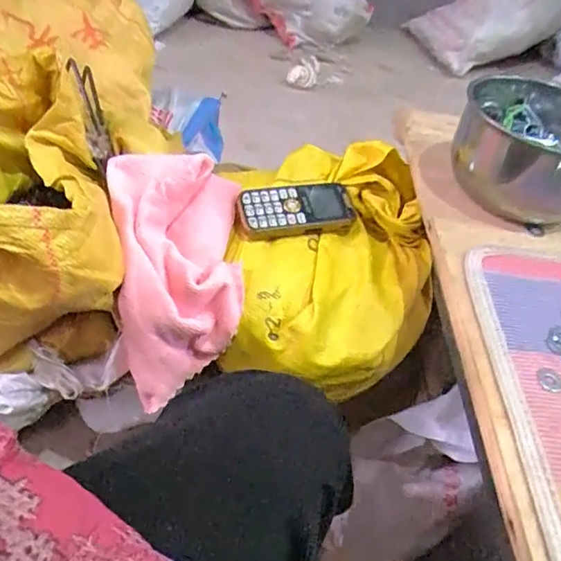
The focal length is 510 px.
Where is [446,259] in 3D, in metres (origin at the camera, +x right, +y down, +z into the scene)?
(0.152, -0.019, 0.468)

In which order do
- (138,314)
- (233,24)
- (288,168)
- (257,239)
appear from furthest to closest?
1. (233,24)
2. (288,168)
3. (257,239)
4. (138,314)

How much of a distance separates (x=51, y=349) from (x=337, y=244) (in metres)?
0.333

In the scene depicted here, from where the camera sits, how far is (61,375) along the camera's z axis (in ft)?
1.801

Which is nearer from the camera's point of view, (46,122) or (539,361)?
(539,361)

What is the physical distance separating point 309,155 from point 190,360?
294mm

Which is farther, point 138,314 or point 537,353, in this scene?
point 138,314

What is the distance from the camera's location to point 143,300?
47.6cm

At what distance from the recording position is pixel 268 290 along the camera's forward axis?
50.6 centimetres

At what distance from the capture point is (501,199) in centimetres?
52.0

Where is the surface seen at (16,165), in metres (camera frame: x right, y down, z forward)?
(-0.276, -0.120, 0.533)

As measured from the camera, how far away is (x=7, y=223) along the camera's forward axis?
1.036 feet

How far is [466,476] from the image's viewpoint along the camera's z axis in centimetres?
58.0

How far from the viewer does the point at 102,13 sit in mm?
709

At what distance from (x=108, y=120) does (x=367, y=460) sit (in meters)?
0.490

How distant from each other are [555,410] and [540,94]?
0.400m

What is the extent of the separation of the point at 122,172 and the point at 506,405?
41.2cm

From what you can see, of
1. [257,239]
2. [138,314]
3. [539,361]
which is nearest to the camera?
[539,361]

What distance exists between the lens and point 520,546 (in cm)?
30.2

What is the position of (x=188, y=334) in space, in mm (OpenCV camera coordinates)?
(-90, 53, 497)

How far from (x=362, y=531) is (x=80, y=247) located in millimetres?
466

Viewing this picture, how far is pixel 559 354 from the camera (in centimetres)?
39.4

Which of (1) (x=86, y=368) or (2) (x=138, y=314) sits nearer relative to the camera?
(2) (x=138, y=314)
